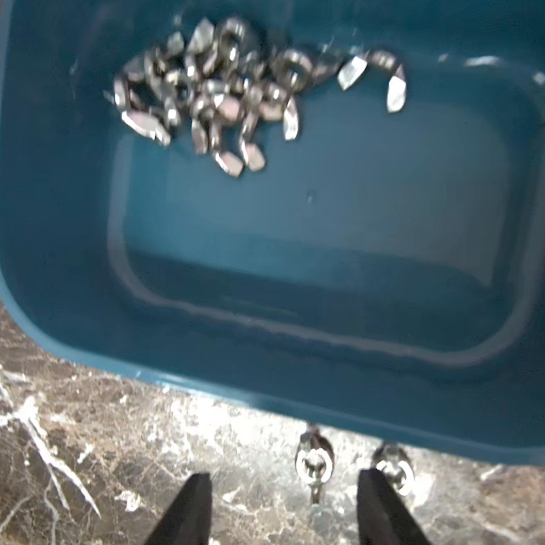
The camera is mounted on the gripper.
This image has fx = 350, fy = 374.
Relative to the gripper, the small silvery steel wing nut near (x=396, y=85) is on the right.
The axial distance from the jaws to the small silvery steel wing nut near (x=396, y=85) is 12.6 cm.
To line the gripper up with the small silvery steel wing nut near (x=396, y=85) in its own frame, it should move 5.5 cm to the right and 9.8 cm up.
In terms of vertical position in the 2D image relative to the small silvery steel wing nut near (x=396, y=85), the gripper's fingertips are further down.
